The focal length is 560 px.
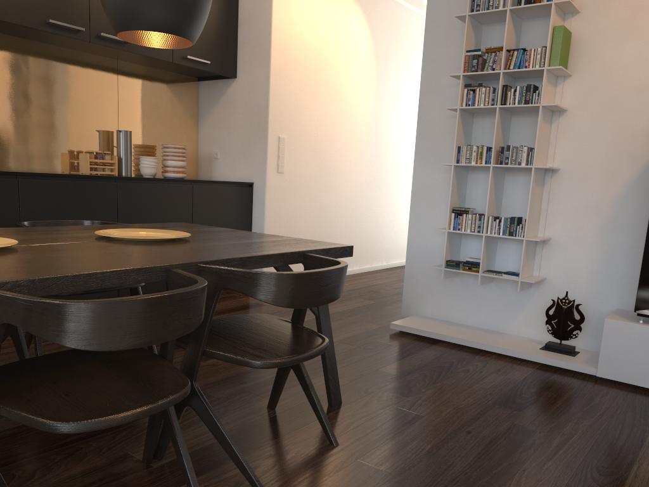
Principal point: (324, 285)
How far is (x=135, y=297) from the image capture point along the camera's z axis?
46.9 inches

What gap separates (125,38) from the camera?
7.00 ft

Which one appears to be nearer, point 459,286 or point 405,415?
point 405,415

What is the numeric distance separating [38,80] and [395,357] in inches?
121

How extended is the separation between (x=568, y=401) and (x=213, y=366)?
1.69 metres

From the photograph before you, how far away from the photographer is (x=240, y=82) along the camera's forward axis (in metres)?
4.64

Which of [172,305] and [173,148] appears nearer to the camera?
[172,305]

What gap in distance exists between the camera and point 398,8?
18.8ft

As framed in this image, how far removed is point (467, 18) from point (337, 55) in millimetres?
2064

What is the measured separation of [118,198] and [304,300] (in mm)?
2501

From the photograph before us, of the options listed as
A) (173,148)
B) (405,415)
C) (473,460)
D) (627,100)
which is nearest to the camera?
(473,460)

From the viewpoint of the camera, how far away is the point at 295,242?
7.55 ft

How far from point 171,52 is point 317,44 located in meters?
1.33

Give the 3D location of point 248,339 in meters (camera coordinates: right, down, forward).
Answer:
(-0.26, 0.18, 1.87)

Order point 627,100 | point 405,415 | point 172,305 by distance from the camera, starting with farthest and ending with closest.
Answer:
point 627,100 → point 405,415 → point 172,305

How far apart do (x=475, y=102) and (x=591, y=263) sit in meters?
1.14

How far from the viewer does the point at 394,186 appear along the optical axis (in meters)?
6.22

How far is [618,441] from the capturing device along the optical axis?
2182 mm

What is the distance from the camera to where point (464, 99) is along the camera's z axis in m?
3.30

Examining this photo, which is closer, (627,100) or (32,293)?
(32,293)

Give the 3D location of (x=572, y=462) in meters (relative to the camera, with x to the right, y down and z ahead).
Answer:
(0.88, 0.63, 1.99)

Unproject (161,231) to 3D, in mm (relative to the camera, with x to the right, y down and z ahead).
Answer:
(-672, -223, 2318)

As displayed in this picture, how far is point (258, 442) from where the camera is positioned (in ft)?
6.60
